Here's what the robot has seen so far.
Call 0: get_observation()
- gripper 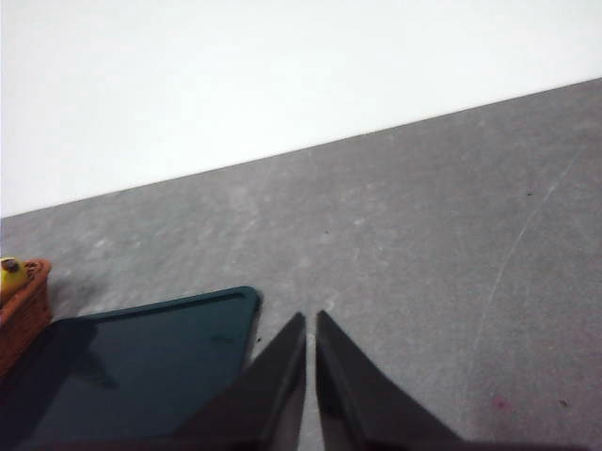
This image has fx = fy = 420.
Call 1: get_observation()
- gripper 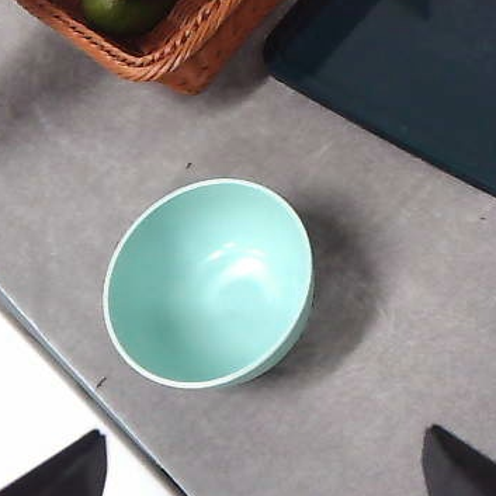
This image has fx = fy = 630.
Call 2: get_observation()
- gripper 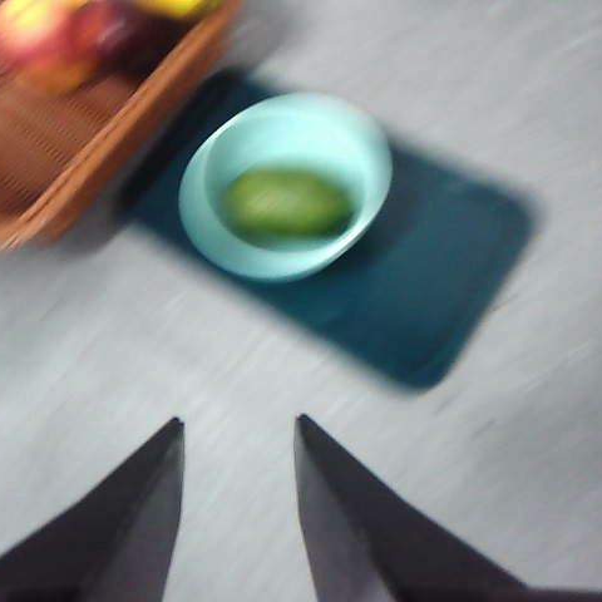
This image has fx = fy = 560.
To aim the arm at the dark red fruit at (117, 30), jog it 91mm to the left and 106mm up.
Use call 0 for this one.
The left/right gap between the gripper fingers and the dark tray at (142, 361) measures 159mm to the left.
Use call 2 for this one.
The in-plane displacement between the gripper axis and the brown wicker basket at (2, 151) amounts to 194mm to the left and 16mm up.
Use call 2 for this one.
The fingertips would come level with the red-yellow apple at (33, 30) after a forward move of 367mm.
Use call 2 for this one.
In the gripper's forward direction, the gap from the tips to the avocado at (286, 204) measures 249mm.
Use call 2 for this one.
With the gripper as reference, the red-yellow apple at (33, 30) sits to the left.
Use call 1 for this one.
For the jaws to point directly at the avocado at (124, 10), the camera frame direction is up.
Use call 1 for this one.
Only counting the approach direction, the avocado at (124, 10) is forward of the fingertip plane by 401mm.
